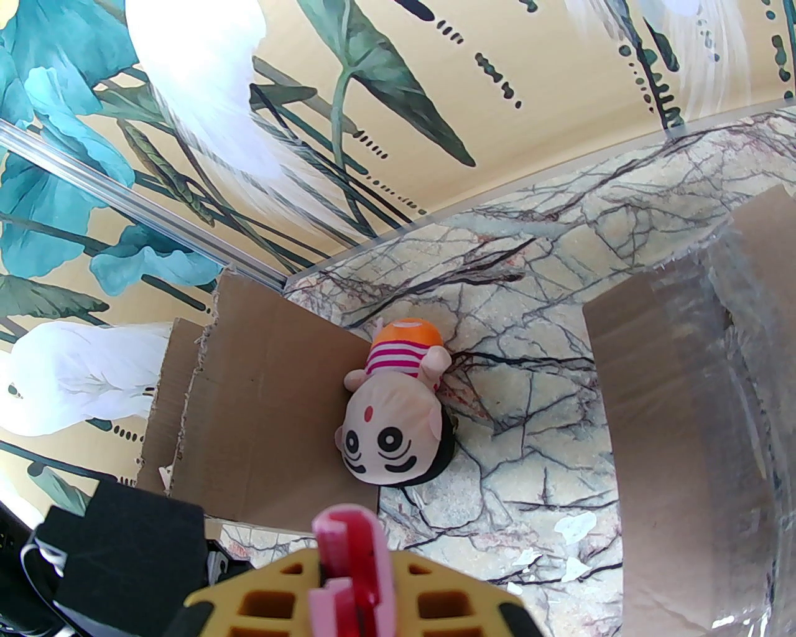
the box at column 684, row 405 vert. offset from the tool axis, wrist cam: 4 millimetres up
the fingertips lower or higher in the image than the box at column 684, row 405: lower
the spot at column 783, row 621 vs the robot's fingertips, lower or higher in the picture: lower
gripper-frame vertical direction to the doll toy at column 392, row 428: down
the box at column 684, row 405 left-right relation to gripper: right
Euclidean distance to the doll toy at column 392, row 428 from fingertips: 258 millimetres
